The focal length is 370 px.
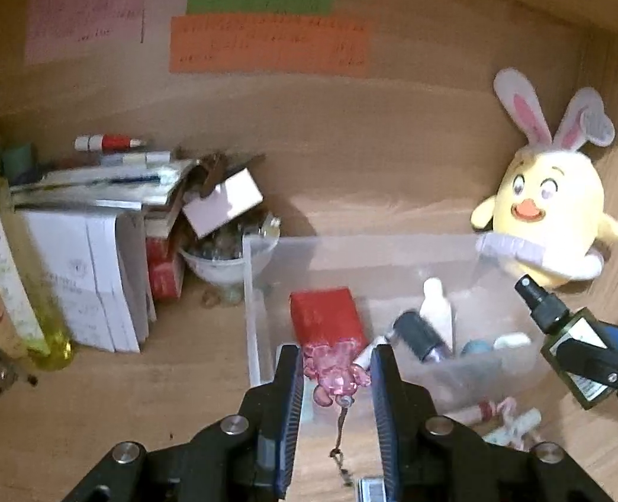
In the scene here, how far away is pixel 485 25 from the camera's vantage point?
34.1cm

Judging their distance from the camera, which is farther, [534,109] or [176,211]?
[534,109]

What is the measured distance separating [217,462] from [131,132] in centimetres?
37.1

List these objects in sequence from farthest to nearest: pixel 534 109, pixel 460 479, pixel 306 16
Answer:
1. pixel 534 109
2. pixel 306 16
3. pixel 460 479

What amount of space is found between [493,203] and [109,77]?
50.0 cm

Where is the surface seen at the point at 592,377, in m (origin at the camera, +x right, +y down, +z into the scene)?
(0.146, 0.065, 0.137)

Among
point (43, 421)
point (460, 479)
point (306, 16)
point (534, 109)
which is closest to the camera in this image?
point (460, 479)

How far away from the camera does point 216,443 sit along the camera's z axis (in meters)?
0.072

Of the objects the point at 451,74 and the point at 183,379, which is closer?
the point at 183,379

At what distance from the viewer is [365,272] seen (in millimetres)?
355

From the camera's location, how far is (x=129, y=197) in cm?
25.3

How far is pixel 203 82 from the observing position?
1.109 ft

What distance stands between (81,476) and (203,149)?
0.332m

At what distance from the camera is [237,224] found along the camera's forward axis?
366 millimetres

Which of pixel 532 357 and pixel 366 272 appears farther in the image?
pixel 366 272

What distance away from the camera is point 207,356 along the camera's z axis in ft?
0.985

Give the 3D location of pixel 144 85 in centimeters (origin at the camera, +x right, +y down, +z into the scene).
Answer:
(-17.3, -17.2, 32.4)

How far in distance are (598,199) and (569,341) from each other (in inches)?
10.93

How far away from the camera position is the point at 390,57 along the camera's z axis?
354 millimetres

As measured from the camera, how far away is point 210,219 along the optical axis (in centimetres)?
33.5

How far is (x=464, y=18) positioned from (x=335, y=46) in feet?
0.535

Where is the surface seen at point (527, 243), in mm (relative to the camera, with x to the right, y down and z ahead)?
(239, -10, 350)

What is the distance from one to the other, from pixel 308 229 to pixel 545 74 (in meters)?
0.393
